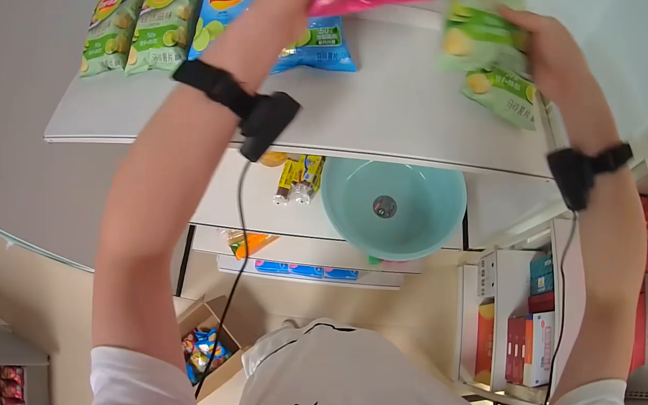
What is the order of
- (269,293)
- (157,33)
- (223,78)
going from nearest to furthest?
(223,78)
(157,33)
(269,293)

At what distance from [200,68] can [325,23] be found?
230 millimetres

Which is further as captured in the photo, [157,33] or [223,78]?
[157,33]

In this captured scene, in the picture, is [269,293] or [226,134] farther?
[269,293]

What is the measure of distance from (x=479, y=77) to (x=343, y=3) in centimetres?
24.8

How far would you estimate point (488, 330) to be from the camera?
4.073ft

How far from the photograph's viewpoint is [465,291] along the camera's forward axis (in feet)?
4.683

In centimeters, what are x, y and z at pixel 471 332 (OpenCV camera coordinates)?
(71.1, 63.9, 134.8)

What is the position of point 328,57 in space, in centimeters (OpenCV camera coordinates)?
(0.4, -20.2, 41.2)

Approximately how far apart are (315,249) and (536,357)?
0.901 meters

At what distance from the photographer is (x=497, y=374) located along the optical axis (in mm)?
971

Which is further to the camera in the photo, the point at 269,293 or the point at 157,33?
the point at 269,293

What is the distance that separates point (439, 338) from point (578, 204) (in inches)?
51.94

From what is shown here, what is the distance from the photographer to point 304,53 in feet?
1.353

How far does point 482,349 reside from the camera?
4.139ft

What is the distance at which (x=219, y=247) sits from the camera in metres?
1.179

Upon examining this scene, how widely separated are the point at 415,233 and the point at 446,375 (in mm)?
1053

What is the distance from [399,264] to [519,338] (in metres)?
0.556

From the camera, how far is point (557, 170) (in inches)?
10.83

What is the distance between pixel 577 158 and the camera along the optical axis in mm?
257

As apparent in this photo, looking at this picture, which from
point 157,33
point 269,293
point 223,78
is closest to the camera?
point 223,78

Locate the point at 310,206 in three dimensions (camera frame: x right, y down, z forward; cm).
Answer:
(-3.2, 1.1, 79.7)

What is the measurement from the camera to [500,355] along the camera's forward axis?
1.001 meters
